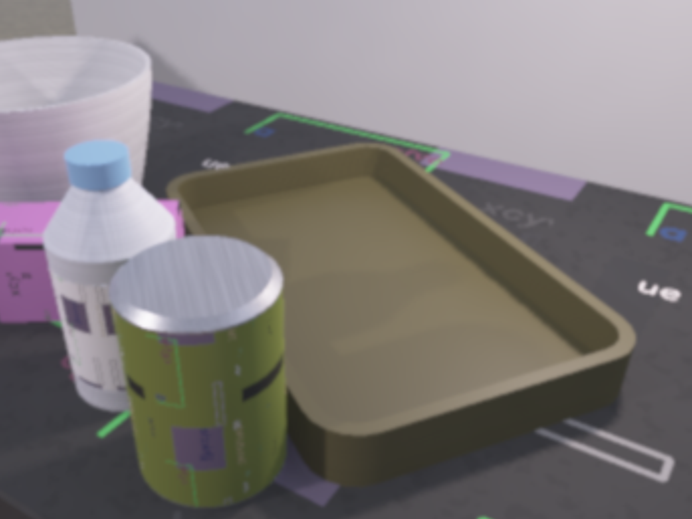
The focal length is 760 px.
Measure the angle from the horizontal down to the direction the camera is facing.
31°
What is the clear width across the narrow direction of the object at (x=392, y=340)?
17.7cm
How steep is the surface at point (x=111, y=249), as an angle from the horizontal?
54°
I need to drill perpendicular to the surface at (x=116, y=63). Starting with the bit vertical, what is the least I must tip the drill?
82°
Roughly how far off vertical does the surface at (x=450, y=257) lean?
90°
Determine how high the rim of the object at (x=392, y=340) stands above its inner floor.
2.7cm
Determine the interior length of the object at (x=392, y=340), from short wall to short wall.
29.4cm
